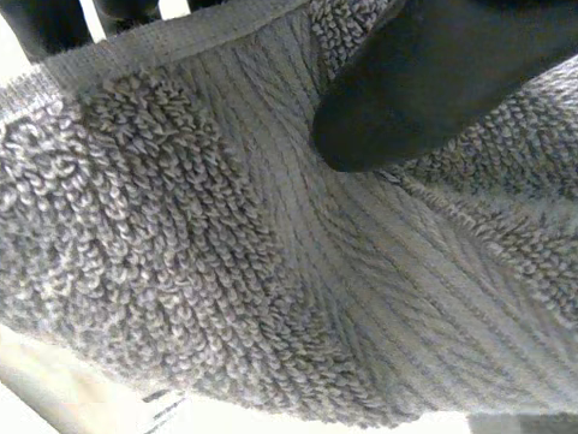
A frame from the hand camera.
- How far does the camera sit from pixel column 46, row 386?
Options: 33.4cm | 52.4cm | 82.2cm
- 52.4cm
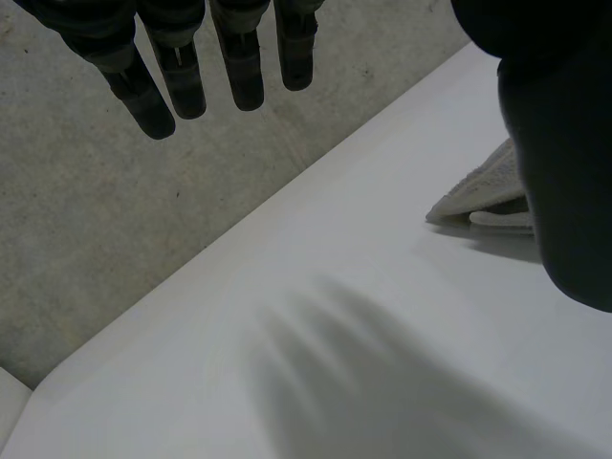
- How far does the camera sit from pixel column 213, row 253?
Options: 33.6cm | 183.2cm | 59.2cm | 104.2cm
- 59.2cm
